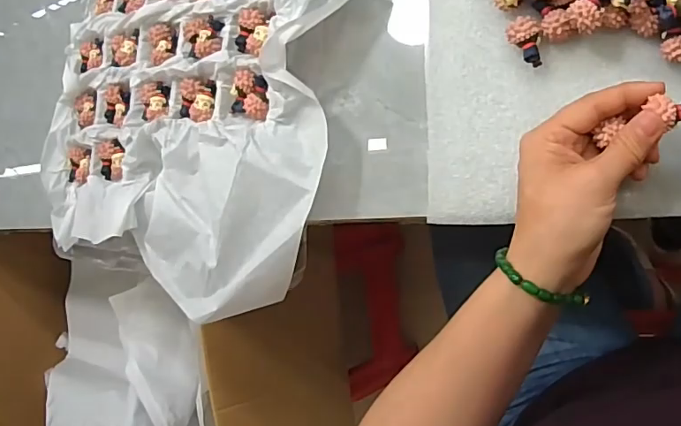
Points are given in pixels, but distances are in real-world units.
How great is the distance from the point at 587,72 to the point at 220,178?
9.52 inches

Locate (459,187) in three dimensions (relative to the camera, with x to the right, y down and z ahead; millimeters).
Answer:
(73, -16, 327)

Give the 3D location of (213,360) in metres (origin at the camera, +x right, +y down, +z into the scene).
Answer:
(-0.119, 0.129, 0.468)

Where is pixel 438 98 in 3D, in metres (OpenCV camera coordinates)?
(0.060, -0.072, 0.331)

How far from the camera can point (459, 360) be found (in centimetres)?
28.1

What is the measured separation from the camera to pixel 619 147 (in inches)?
9.38

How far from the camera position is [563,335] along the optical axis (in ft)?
1.493

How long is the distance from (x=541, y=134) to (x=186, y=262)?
0.830ft

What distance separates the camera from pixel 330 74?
0.373 meters

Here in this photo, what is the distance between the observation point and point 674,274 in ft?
2.563

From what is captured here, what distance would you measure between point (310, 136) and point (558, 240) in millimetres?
168

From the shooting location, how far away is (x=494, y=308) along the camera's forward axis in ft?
0.890

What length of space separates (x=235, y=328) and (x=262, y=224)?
0.585 feet

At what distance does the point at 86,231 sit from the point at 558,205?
14.01 inches

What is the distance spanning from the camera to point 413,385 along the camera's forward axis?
299mm

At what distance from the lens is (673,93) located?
0.892ft

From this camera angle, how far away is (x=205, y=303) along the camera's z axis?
36.6 centimetres
